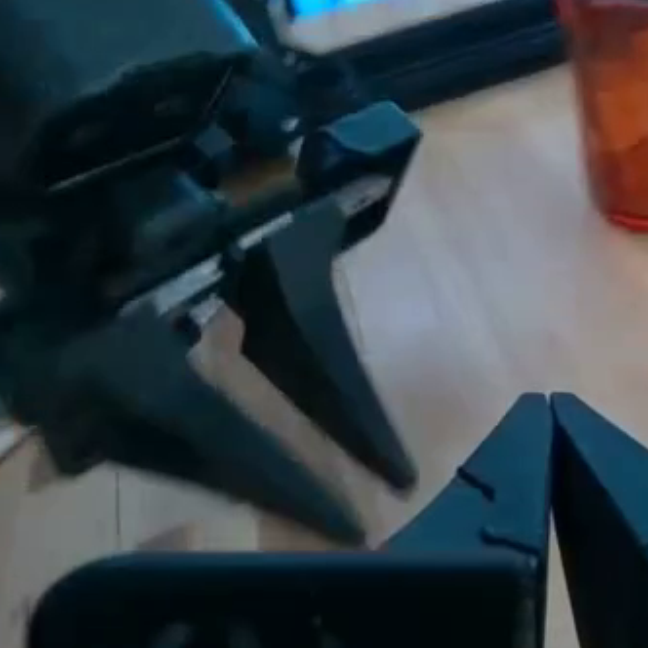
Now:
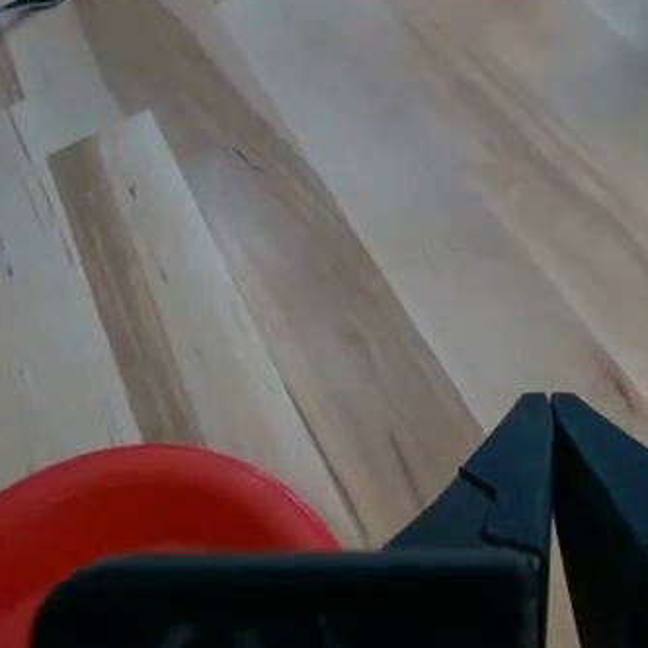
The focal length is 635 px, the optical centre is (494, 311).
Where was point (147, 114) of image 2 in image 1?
[244, 511]
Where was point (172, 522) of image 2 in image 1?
out of view
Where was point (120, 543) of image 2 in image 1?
out of view
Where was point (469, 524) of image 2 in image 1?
on the gripper
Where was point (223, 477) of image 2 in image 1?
out of view
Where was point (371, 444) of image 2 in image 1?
out of view
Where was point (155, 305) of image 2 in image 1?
out of view
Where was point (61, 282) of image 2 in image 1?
out of view
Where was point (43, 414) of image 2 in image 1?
out of view
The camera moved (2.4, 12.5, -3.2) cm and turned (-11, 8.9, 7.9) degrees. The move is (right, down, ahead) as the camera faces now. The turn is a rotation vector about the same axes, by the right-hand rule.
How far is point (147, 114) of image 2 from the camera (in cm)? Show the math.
In image 1: (244, 511)
Lens distortion: small
Without the rotation = (244, 511) rotated by (11, -8.9, -7.9) degrees = (160, 432)
Parallax in y = 432 − 114 = 318 px
Pixels from centre = 432 − 311 = 121 px
Depth = (focal length × move down − pixels from centre × move ahead) ÷ parallax = (635 × 12.5 − 121 × (-3.2)) ÷ 318 = (7937.5 − (-387.2)) ÷ 318 = 8324.7 ÷ 318 = 26.2 cm
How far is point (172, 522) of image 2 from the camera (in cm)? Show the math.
In image 1: out of view, so can't triangulate
Depth ≈ 16.3 cm
